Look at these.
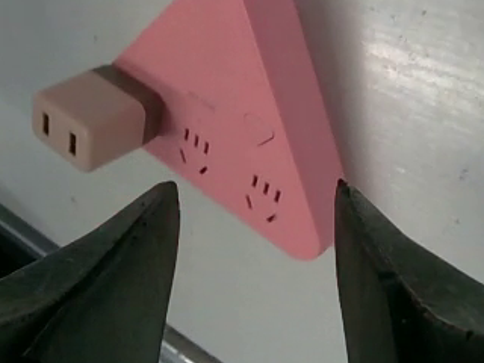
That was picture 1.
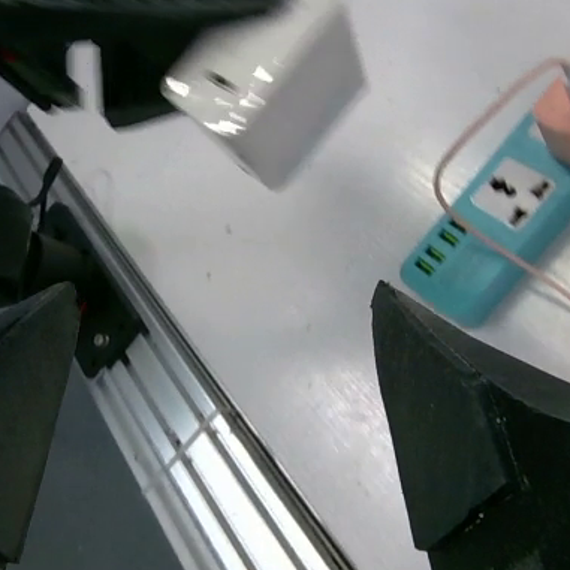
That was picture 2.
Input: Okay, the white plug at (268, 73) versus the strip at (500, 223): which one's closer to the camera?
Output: The white plug
